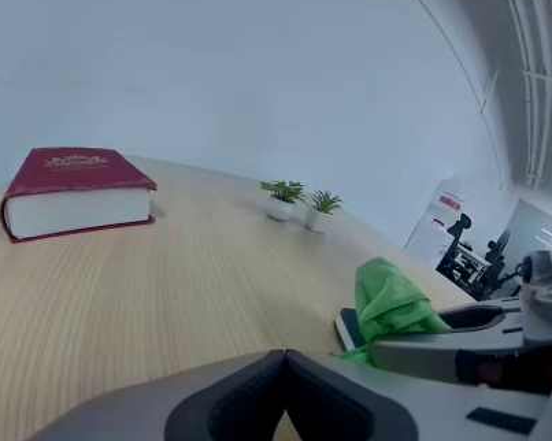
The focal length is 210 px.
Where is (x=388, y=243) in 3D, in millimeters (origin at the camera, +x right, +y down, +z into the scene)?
(359, 66, 609)

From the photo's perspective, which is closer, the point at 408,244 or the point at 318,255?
the point at 318,255

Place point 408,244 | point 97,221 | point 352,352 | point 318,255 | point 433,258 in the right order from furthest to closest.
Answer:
point 408,244 > point 433,258 > point 318,255 > point 97,221 > point 352,352

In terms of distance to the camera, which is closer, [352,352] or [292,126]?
[352,352]

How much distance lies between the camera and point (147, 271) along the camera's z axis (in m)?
0.174

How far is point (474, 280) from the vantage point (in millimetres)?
1895

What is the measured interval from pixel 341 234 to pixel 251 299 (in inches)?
14.41

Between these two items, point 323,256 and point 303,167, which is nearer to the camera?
point 323,256

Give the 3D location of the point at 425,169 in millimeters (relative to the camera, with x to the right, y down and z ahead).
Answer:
(1162, -434, 1419)

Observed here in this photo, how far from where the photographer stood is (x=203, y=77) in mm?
663

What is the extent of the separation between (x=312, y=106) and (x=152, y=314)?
97.8 cm

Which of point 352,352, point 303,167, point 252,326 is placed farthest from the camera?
point 303,167

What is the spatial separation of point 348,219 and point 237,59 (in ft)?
2.357

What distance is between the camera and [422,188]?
1499 millimetres

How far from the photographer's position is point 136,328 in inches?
4.65

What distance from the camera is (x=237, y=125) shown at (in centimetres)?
78.2

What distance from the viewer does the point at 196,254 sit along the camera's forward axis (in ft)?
0.752

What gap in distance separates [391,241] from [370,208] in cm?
71.4

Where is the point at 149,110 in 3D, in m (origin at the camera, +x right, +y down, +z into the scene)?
(-0.433, -0.392, 0.631)

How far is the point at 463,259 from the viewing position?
202.3cm

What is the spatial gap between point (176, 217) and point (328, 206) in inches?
11.99

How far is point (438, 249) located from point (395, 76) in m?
1.420

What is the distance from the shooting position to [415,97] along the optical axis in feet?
3.637
